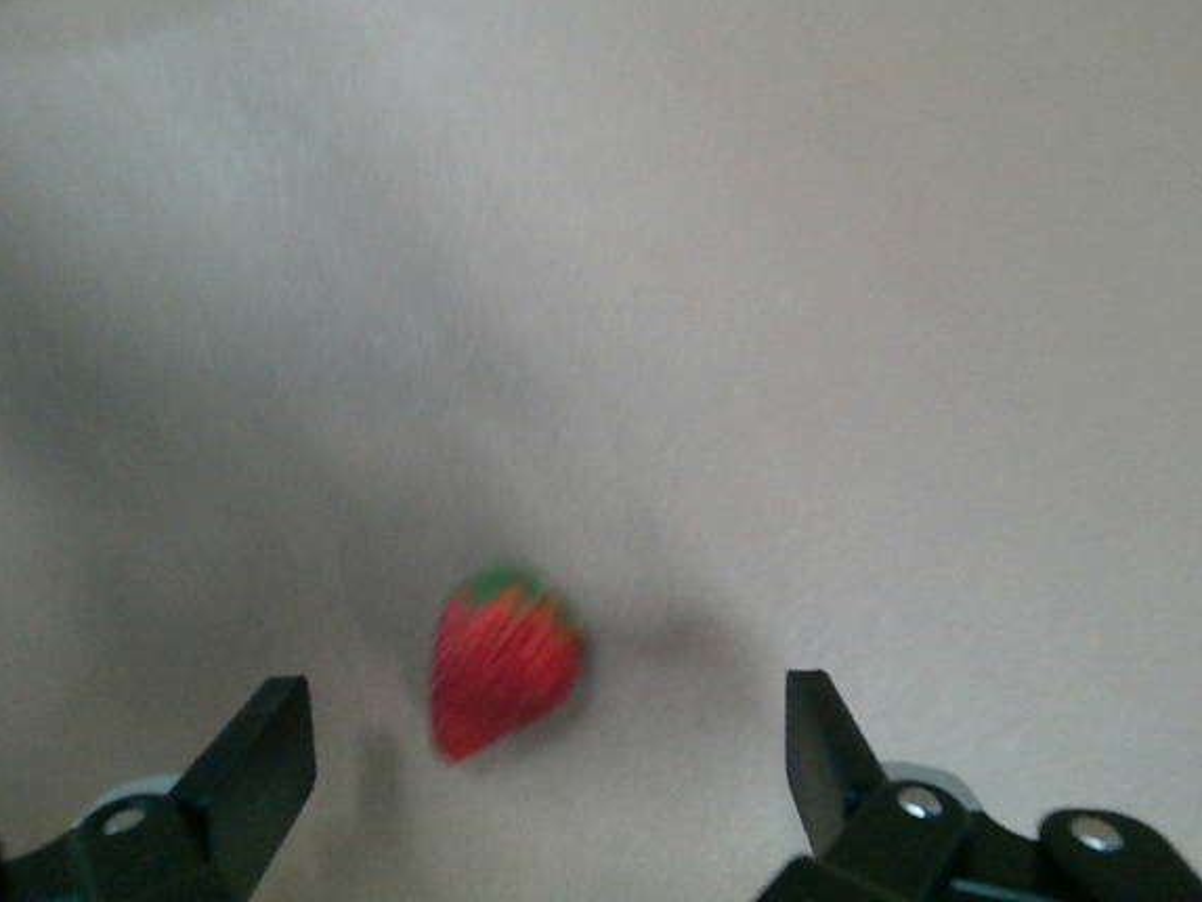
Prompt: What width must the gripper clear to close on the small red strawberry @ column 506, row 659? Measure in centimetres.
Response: 3.5cm

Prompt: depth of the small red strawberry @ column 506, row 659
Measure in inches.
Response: 6.9in

